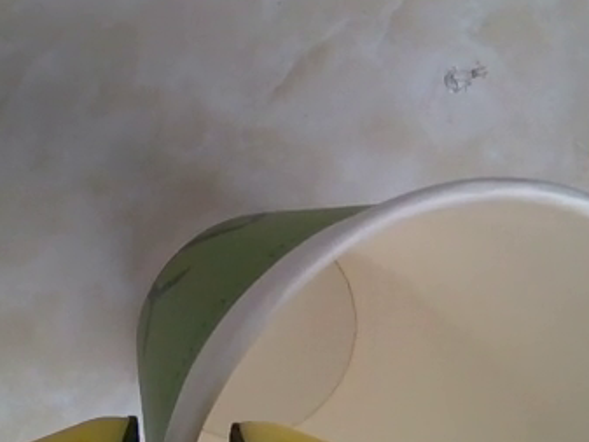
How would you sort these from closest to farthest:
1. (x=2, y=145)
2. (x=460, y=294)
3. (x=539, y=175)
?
(x=460, y=294) < (x=2, y=145) < (x=539, y=175)

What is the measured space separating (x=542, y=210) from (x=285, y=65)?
0.111 meters

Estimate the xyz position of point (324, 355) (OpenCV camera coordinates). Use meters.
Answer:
(0.008, 0.038, 0.197)

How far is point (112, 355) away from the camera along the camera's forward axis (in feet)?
0.603

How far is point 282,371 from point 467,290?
0.221ft

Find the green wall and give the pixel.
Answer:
[219,285]

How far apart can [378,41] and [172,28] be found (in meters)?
0.060

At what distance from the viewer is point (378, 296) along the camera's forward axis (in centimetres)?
18.8

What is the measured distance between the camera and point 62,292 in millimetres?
178

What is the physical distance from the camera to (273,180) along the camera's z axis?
0.640 feet

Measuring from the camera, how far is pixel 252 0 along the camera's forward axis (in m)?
0.189

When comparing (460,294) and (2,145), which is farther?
(2,145)

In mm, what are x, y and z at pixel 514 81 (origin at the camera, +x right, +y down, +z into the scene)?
(65, -42, 219)

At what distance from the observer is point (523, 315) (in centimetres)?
13.3

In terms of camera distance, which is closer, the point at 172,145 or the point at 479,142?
the point at 172,145

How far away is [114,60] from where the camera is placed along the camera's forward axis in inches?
6.98

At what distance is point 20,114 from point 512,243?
0.122m

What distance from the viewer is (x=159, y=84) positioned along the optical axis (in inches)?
7.16
